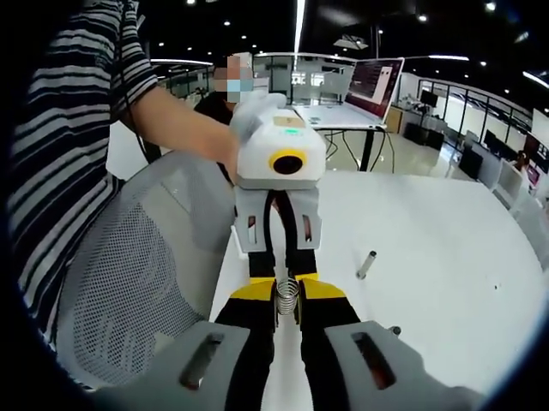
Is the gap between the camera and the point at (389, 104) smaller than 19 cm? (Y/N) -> N
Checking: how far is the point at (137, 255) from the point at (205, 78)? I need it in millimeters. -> Somewhere around 5369 mm.
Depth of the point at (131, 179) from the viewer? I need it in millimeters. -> About 189 mm.
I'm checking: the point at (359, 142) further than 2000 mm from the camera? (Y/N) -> Y
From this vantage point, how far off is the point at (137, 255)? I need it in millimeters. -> The camera is 170 mm from the point at (137, 255).
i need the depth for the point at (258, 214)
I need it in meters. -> Roughly 0.163 m.
